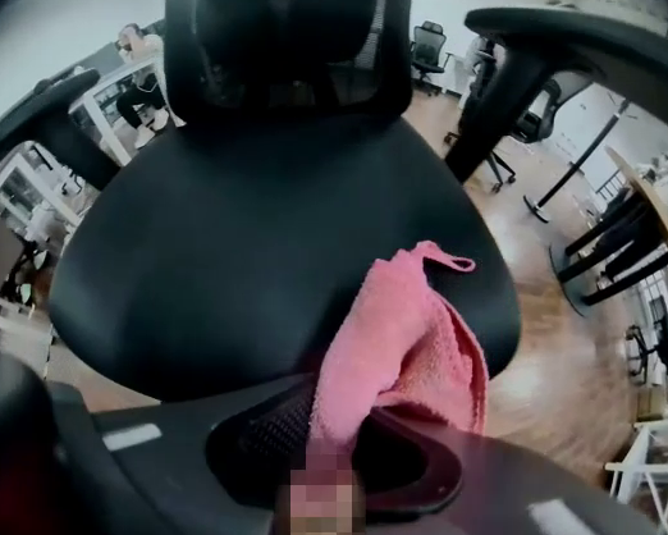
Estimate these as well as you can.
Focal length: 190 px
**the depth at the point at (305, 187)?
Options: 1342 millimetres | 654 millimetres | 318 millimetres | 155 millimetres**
155 millimetres

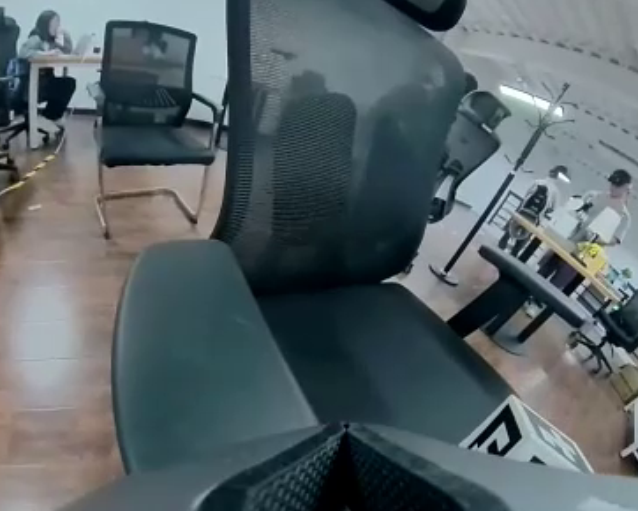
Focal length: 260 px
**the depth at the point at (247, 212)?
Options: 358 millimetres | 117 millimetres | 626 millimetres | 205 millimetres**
358 millimetres

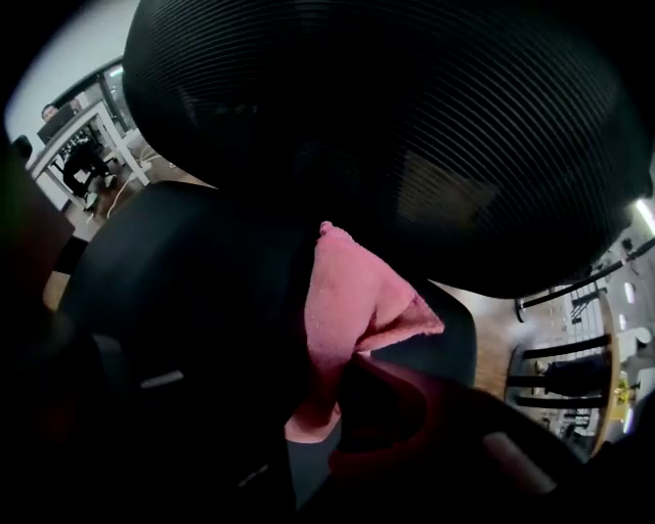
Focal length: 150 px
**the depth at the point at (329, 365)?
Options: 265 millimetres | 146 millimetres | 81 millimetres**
81 millimetres

